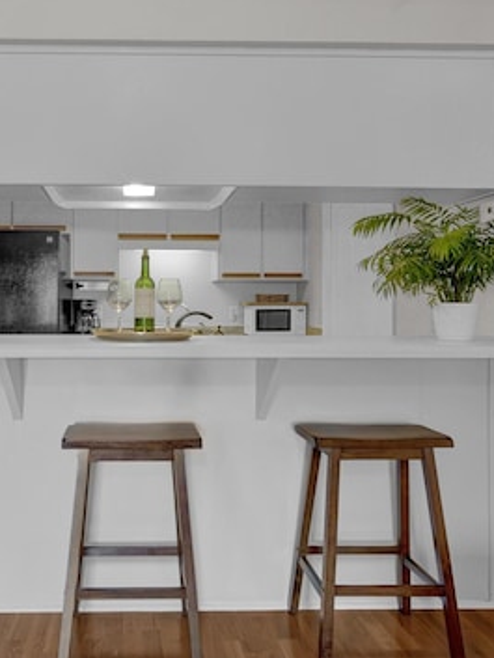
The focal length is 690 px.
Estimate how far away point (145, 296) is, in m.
2.54
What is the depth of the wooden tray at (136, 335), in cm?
231.6
